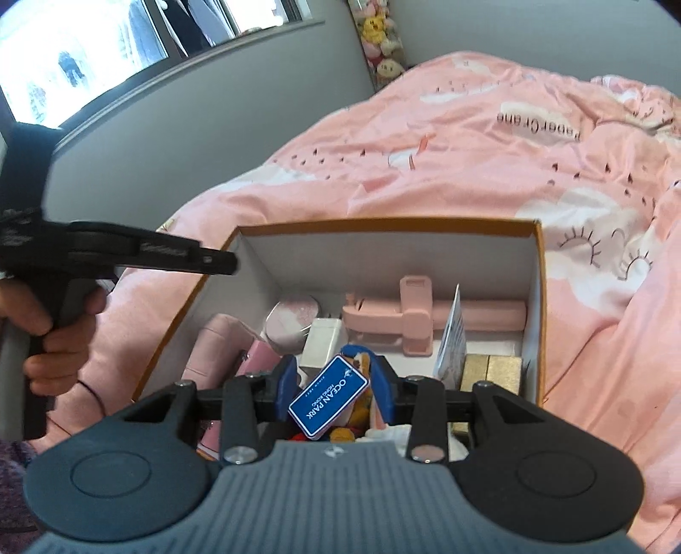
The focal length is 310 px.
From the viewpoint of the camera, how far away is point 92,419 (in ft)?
0.737

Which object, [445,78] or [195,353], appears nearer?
[195,353]

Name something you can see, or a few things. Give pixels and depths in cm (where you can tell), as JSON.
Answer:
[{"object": "round compact mirror", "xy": [293, 321]}, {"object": "pink phone holder", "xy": [415, 318], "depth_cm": 26.6}, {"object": "pink printed duvet", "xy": [468, 149], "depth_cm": 46.1}, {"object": "white tube", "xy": [453, 341], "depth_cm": 18.3}, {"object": "blue tag", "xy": [329, 403], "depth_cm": 21.7}, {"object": "orange box", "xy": [537, 307]}]

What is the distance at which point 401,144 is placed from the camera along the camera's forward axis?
0.534 m

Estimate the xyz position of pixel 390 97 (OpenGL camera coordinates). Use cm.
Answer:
(15.0, 51.7, -75.3)

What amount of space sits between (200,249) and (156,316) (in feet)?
0.513

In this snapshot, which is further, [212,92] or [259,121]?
[259,121]

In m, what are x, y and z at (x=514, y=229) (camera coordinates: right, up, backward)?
(0.126, 0.040, -0.197)

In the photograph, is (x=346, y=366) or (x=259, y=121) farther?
(x=259, y=121)

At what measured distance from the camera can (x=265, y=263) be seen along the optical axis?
1.184 ft

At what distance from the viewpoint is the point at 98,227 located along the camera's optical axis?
4.64 inches

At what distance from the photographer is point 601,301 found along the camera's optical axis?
22.3cm

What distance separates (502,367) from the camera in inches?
7.46

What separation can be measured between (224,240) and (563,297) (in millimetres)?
370

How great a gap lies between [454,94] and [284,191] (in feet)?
1.696

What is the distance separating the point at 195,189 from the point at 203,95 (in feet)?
1.465

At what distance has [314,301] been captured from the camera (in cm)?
35.9

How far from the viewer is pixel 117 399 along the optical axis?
0.239 m
